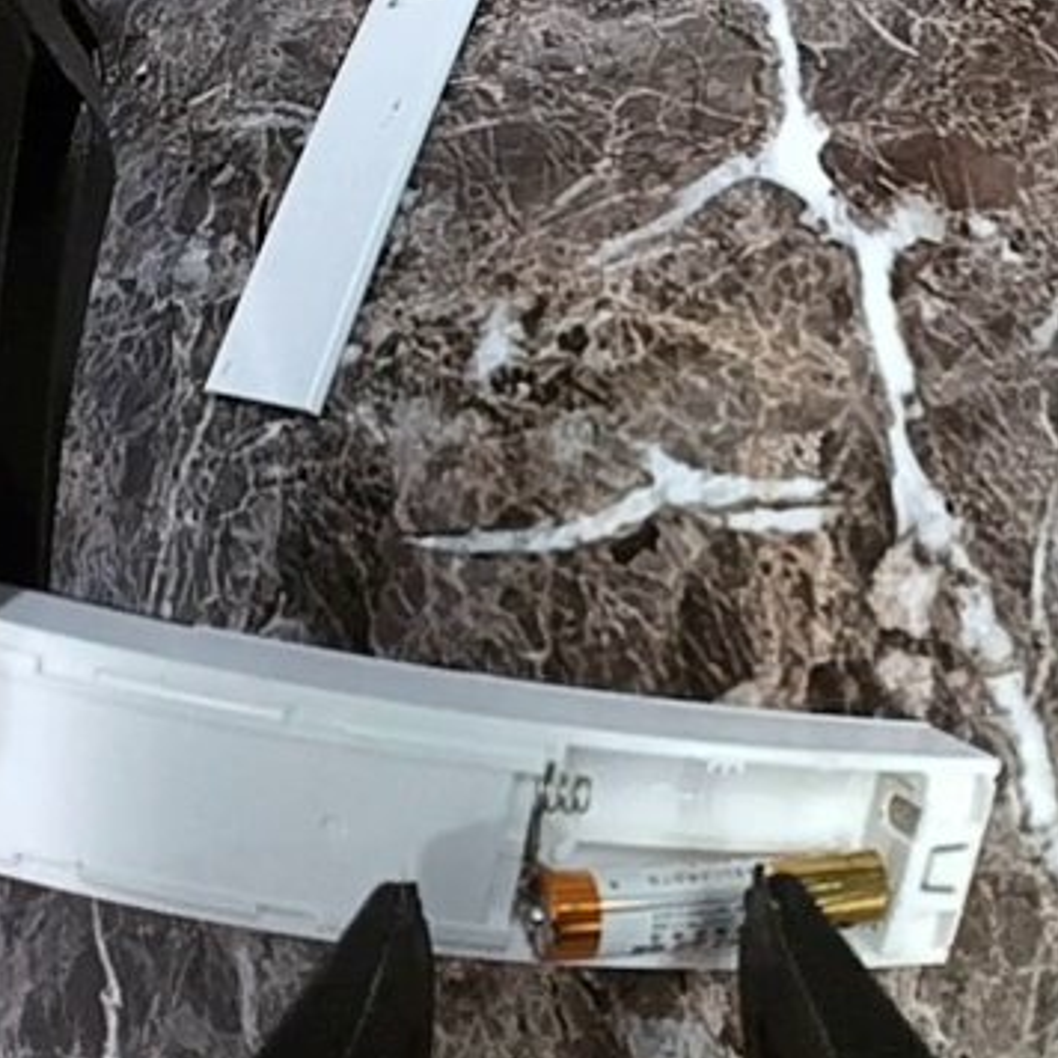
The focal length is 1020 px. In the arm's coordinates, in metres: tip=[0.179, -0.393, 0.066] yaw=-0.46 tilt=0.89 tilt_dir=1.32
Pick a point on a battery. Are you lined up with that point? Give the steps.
Battery: at (652, 910)
Spot straight below the gripper: (601, 917)
Gap right in the image ≈ 0.004 m
Gap up in the image ≈ 0.000 m
Image right, in the arm's axes = (cos(yaw), sin(yaw)) = (cos(-0.46), sin(-0.46)) = (0.896, -0.444)
Image up, in the arm's axes = (-sin(yaw), cos(yaw)) = (0.444, 0.896)
Move = gap right × image right + gap up × image up = 0.004 × (0.896, -0.444) + 0.000 × (0.444, 0.896) = (0.004, -0.002) m
New position = tip + move = (0.179, -0.393) + (0.004, -0.002) = (0.183, -0.395) m
Distance to move = √(0.004² + (-0.002)²) = 0.004 m
Lined up (within 0.02 m)? 0.004 < 0.02, so yes
